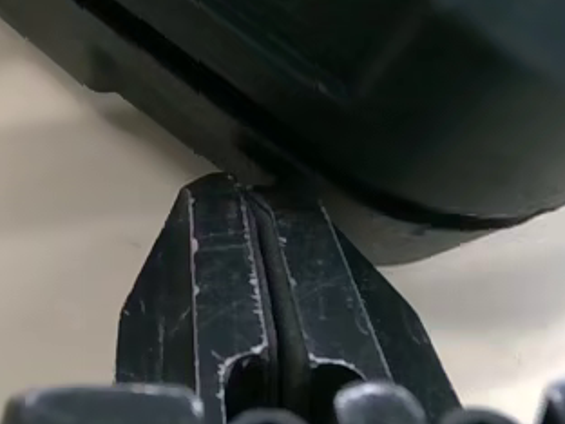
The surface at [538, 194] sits 0.094m from the camera.
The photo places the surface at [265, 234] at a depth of 0.077m.
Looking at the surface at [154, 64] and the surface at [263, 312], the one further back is the surface at [154, 64].
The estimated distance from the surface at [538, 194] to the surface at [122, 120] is 0.067m.
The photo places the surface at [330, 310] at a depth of 0.068m.
